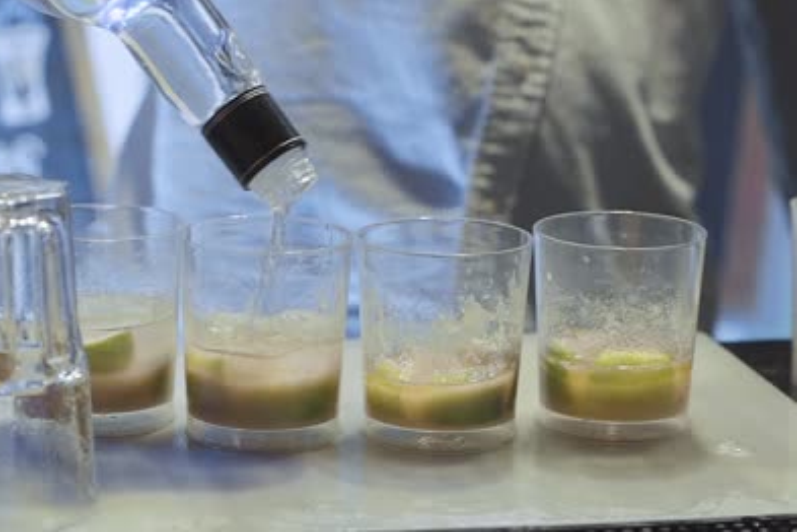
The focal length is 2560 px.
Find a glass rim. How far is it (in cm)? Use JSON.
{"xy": [666, 218], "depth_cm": 115.9}
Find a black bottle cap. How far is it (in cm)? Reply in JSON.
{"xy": [250, 133], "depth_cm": 104.5}
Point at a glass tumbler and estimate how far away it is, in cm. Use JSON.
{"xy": [264, 331], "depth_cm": 109.2}
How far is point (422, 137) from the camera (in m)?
1.46
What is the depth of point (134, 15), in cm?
109.7
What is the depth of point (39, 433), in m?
1.03
